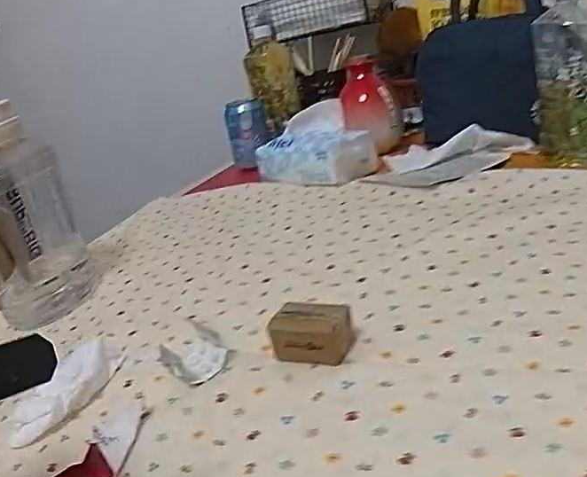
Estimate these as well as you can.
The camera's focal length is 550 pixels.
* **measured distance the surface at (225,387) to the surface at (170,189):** 46 inches
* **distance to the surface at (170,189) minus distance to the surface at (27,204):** 38 inches
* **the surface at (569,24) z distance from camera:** 21 inches
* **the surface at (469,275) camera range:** 16 inches
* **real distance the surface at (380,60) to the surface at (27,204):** 28 inches
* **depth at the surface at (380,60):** 40 inches
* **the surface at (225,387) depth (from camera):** 13 inches
